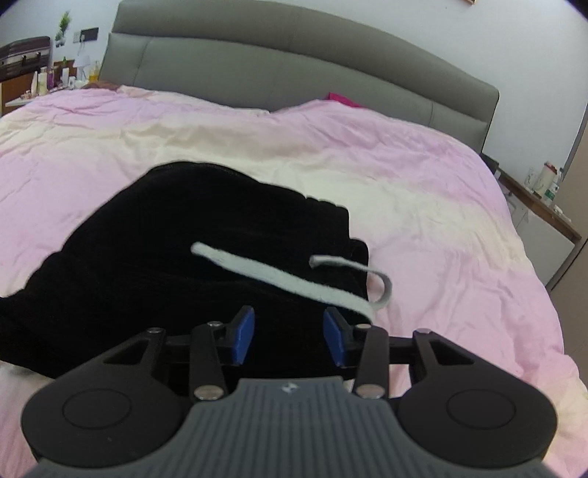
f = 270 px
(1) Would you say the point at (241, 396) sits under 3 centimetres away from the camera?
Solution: No
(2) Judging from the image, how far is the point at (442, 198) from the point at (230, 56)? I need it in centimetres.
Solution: 96.2
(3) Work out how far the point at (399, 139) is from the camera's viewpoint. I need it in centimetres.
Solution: 69.1
